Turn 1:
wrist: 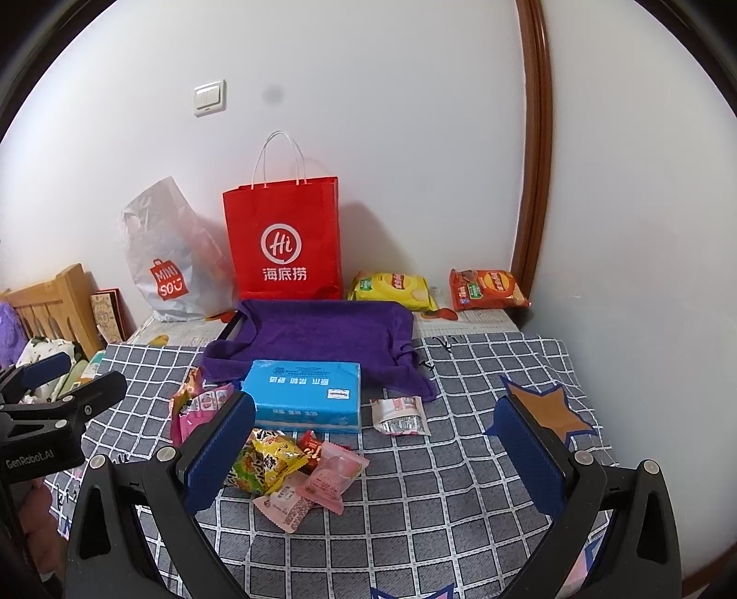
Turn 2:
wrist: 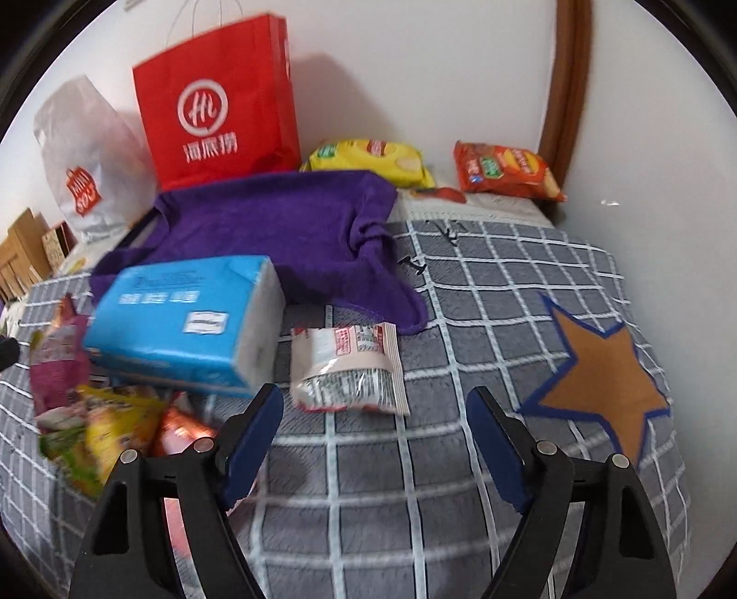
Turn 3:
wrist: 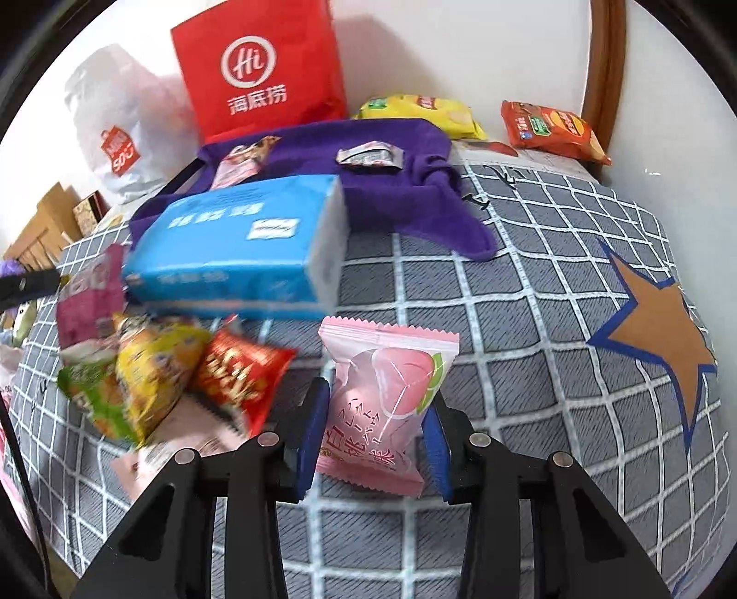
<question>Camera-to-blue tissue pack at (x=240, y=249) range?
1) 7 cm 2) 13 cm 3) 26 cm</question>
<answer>2</answer>
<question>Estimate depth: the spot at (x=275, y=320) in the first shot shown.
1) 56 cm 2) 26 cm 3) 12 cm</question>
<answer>1</answer>
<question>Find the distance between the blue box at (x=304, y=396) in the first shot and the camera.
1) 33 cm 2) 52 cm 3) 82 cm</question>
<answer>1</answer>
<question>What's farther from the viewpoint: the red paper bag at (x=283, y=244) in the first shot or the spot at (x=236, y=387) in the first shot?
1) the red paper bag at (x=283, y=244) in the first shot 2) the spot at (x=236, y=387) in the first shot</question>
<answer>1</answer>
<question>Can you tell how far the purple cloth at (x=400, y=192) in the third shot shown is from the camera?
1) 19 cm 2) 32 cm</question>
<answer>1</answer>
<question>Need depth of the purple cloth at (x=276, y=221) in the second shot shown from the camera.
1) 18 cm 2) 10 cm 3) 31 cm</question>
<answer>3</answer>
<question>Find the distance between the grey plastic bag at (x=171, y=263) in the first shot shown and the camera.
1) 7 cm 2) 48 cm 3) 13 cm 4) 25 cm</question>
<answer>2</answer>
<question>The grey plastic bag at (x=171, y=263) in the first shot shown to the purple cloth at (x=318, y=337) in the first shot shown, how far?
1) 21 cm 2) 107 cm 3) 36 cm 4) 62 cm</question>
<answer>3</answer>
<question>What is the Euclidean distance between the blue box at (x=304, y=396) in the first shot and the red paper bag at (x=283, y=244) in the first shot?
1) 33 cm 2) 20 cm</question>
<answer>1</answer>
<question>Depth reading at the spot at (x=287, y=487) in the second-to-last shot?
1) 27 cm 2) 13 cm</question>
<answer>2</answer>
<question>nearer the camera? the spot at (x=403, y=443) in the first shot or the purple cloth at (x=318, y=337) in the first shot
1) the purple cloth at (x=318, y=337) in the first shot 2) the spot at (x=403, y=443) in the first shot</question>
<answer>2</answer>
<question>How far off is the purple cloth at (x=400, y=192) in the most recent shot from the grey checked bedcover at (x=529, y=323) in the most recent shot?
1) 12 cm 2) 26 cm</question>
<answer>1</answer>
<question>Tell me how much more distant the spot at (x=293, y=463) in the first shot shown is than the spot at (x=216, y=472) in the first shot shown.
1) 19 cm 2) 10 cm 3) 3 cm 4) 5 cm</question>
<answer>1</answer>
